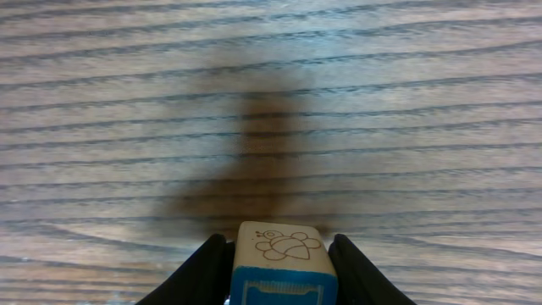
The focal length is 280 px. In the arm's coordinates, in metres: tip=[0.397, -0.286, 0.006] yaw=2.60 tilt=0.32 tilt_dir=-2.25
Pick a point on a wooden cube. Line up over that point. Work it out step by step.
Wooden cube: pixel (284, 275)
Where the gripper would land: (268, 250)
Gap right in the picture ≈ 0.003 m
Gap up in the picture ≈ 0.004 m
Picture right, in the arm's axes = (cos(yaw), sin(yaw)) = (cos(2.60), sin(2.60)) = (-0.857, 0.516)
Picture up, in the arm's axes = (-sin(yaw), cos(yaw)) = (-0.516, -0.857)
Move = gap right × picture right + gap up × picture up = 0.003 × (-0.857, 0.516) + 0.004 × (-0.516, -0.857) = (-0.005, -0.002) m
Goal = tip + move = (0.397, -0.286) + (-0.005, -0.002) = (0.392, -0.288) m
Distance to move = √((-0.005)² + (-0.002)²) = 0.005 m
Lined up before moving (within 0.02 m)? 0.005 < 0.02, so yes
